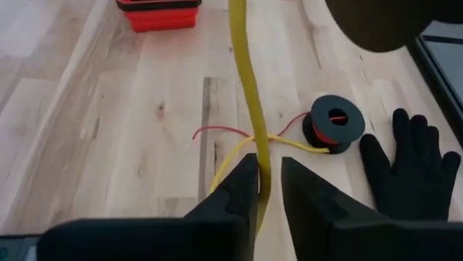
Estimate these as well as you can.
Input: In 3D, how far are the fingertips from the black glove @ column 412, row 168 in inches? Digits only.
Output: 10.6
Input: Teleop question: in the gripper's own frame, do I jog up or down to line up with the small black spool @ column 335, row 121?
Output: down
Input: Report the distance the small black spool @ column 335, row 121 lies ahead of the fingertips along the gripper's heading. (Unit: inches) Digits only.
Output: 7.5
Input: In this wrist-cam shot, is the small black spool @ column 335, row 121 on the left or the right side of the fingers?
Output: right
